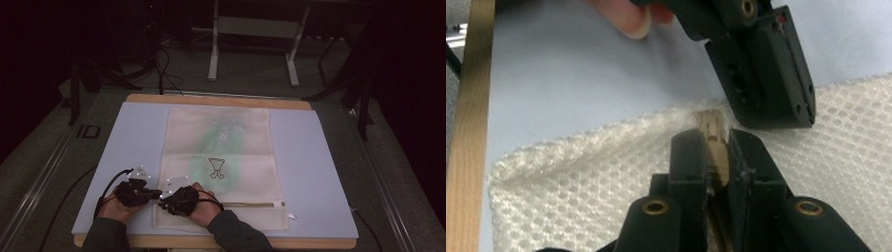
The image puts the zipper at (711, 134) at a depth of 104 mm.
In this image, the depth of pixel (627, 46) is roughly 154 mm.
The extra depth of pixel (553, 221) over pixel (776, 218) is 25 mm.
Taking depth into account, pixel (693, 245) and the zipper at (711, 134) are 40 mm apart.
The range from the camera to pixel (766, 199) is 70 mm.
